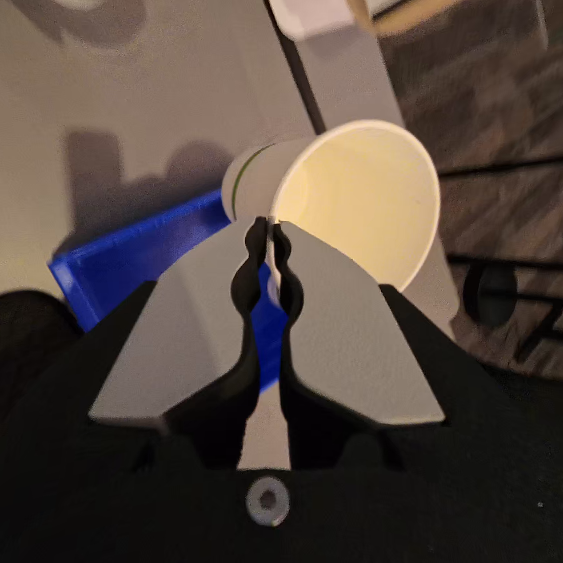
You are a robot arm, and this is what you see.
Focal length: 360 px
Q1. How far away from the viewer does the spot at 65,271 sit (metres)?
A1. 0.325

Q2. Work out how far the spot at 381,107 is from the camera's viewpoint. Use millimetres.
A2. 564

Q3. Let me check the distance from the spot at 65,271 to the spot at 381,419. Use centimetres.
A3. 34.0

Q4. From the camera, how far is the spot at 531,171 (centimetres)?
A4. 214.3

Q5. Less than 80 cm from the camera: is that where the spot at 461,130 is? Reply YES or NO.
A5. NO

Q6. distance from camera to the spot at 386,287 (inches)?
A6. 3.8

